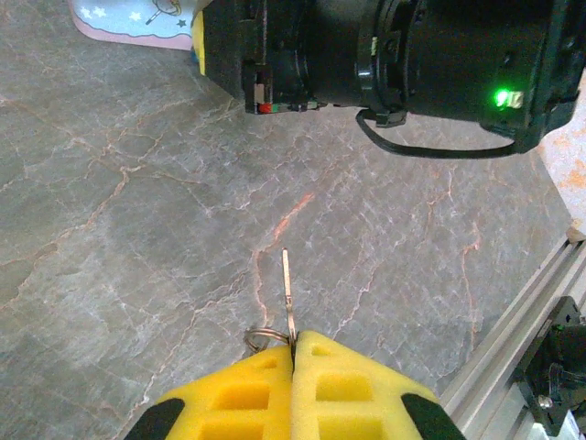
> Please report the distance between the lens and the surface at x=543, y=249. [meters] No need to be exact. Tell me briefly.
Depth: 0.50 m.
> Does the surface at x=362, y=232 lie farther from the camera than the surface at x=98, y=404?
yes
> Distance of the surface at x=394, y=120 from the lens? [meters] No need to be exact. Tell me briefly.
About 0.18 m.
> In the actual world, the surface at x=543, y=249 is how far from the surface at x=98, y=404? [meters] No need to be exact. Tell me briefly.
approx 0.55 m
